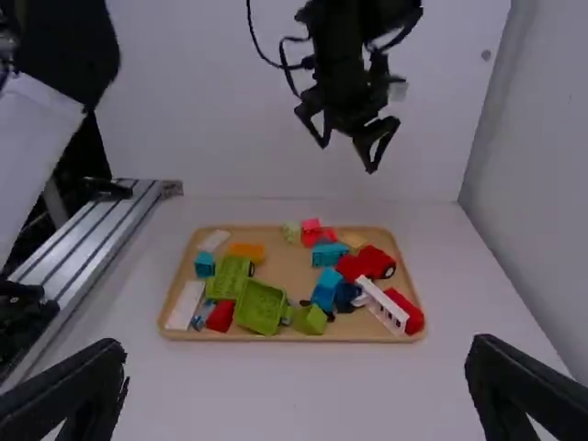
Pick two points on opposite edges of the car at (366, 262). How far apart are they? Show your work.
Physical size ≈ 9.9 cm
Edges: (335, 266), (394, 260)
Size in pixels = sqrt((394 - 335)^2 + (266 - 260)^2) = 59 px
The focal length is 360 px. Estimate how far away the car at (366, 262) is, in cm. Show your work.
Distance = focal length * physical size / size in pixels = 360 * 9.9 / 59 = 60.4 cm
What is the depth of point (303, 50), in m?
0.67
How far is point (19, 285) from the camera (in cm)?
48.1
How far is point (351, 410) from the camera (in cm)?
41.2
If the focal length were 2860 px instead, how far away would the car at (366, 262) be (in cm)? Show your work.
Distance = focal length * physical size / size in pixels = 2860 * 9.9 / 59 = 479.9 cm
